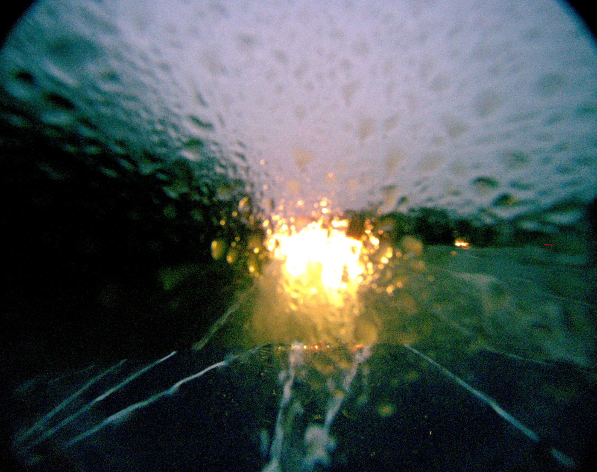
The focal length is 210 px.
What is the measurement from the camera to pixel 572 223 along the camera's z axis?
43.0m

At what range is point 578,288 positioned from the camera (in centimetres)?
605

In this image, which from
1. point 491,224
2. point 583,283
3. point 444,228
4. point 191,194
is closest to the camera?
point 583,283

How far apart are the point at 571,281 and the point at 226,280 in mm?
12101

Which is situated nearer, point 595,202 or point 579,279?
point 579,279

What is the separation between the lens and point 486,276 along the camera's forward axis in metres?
16.2

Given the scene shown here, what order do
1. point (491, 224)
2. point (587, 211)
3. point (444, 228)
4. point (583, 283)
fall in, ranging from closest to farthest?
point (583, 283) → point (491, 224) → point (444, 228) → point (587, 211)

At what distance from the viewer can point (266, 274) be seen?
365 inches

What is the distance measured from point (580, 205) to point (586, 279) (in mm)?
59231

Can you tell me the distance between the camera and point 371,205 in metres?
57.6

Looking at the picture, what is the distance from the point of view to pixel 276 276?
8548mm

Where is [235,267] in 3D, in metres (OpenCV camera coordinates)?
(-3.87, 1.75, 12.66)

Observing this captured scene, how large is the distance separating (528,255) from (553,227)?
54673 mm

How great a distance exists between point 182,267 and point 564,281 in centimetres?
1639

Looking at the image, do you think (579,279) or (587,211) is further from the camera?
(587,211)

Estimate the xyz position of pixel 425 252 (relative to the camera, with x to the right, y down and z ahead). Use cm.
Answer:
(153, 18, 254)

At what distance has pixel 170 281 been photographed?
9460 millimetres

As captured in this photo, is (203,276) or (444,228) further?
(444,228)

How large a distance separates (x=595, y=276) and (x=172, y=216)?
1780 centimetres

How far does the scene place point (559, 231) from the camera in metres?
49.2

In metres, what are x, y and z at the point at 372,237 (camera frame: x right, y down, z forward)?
(16.28, -0.23, 46.69)

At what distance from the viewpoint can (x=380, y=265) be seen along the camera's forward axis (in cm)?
1143

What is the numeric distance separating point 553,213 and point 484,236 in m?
50.0
